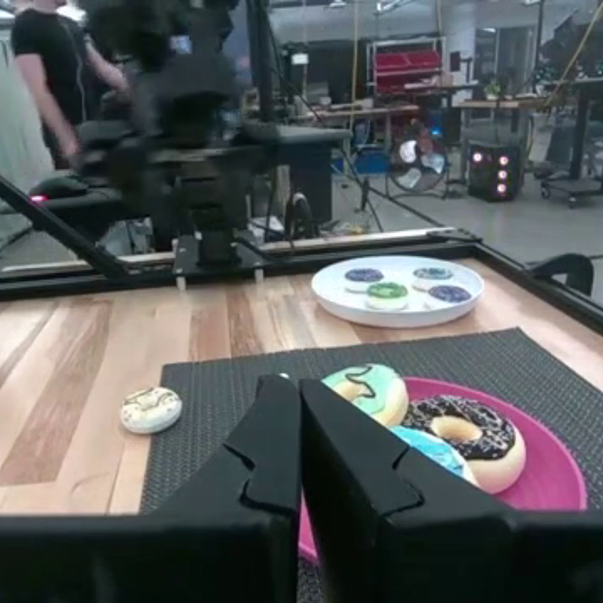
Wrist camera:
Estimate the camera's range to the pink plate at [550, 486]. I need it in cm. It's roughly 31.3cm from the lens.
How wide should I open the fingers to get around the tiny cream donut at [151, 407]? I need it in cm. 4.8cm or so.
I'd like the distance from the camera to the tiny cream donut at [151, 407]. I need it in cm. 43.0cm.
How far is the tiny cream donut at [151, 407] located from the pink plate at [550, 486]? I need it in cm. The distance is about 27.7cm.
